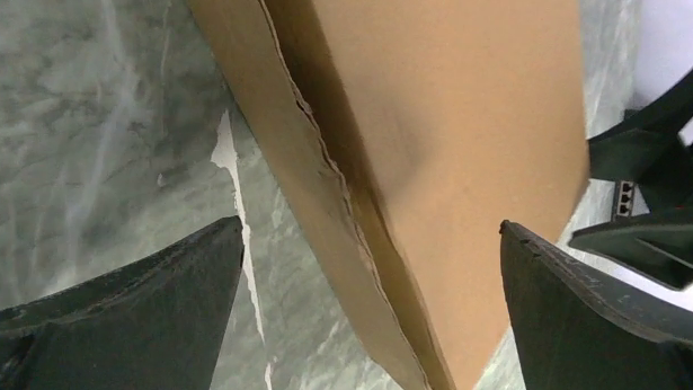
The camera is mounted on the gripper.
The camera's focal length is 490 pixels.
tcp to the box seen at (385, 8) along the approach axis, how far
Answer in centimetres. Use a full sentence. Moving straight along its axis, the tool tip reaches the level of the box seen at (385, 8) after 5.1 cm.
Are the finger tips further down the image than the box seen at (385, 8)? Yes.
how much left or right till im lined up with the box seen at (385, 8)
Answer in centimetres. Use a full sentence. The TCP must translate sideways to align with the box seen at (385, 8), by 0.4 cm right.
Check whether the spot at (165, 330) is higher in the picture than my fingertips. No.
